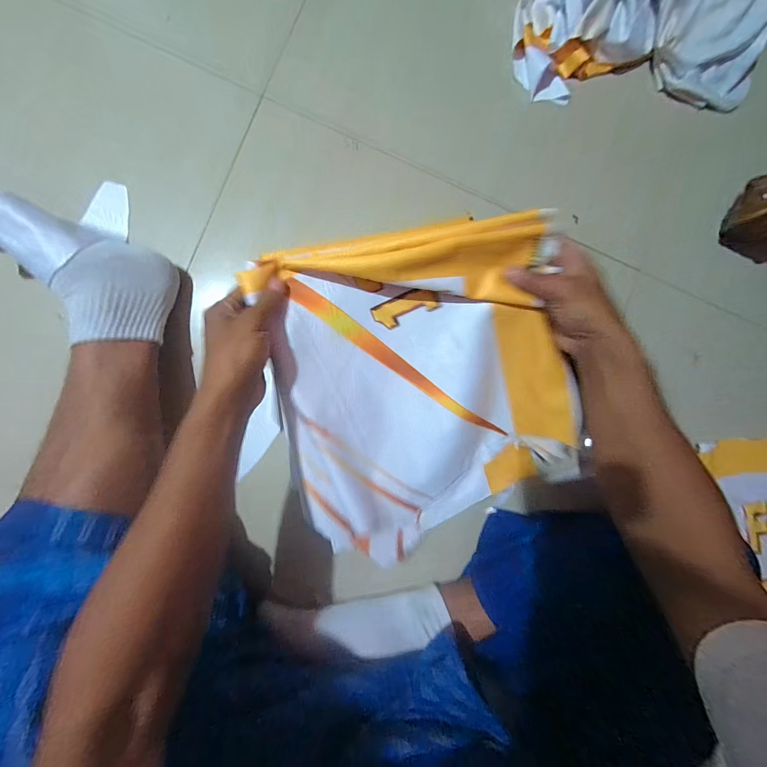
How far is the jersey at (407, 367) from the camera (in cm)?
38.0
